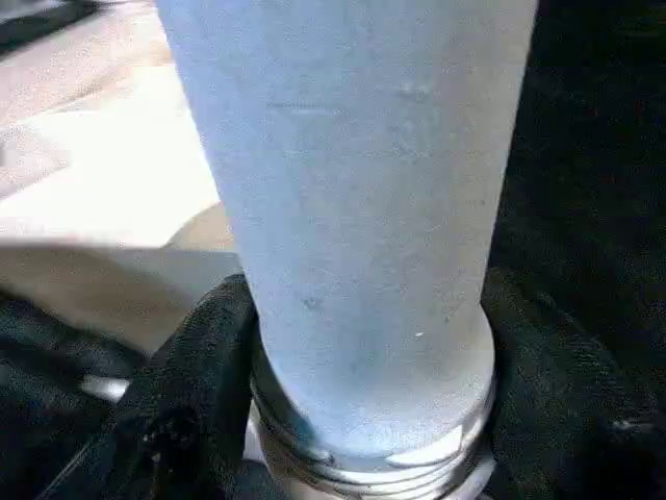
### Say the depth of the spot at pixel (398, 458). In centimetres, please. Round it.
Looks like 8 centimetres.

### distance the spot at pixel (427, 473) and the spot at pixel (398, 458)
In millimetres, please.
I get 7 millimetres.

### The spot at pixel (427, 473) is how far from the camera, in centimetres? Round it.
It's about 8 centimetres away.

